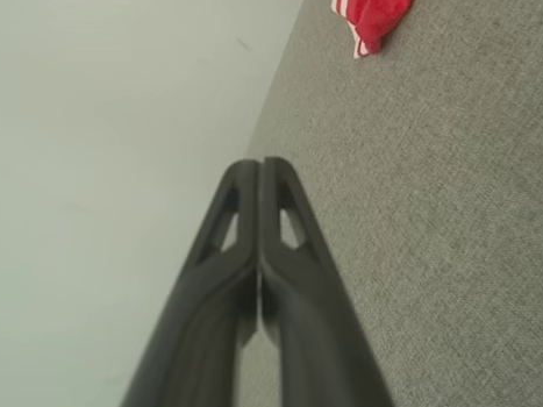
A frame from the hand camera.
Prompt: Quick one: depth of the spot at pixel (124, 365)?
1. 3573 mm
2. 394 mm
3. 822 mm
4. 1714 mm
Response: 3

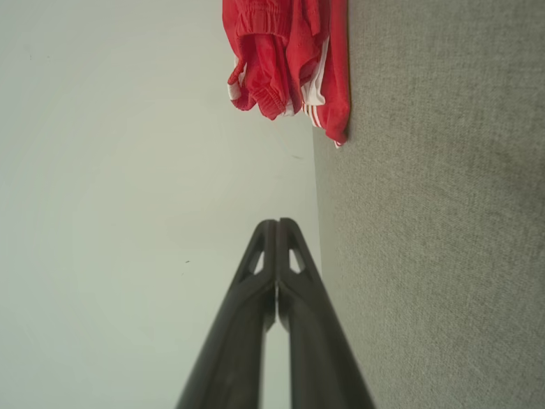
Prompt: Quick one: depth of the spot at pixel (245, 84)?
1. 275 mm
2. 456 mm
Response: 1

